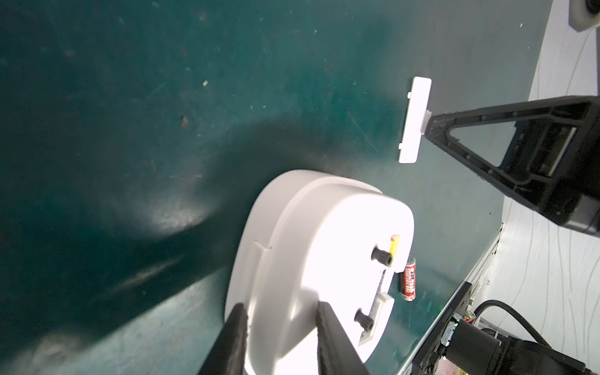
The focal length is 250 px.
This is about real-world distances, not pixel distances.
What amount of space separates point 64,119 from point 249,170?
0.058 meters

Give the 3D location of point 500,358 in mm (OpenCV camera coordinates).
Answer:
(275, 219, 373)

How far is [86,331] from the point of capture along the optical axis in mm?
74

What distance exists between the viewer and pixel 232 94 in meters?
0.087

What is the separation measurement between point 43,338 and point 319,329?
8.2 centimetres

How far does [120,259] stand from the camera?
76 mm

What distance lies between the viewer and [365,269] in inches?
4.60

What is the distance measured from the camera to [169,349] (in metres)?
0.096

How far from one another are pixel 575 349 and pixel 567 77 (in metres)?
0.558

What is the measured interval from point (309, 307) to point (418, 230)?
0.196 metres

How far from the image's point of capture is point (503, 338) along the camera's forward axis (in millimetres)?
409

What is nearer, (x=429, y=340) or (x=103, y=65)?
(x=103, y=65)

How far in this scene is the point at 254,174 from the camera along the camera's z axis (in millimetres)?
102

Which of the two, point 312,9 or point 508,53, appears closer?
point 312,9

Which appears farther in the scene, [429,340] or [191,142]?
[429,340]

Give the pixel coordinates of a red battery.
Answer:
[409, 278]

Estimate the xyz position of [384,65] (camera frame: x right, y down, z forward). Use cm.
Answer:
(4.8, -6.6, 14.6)

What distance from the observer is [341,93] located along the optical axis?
12.6 cm
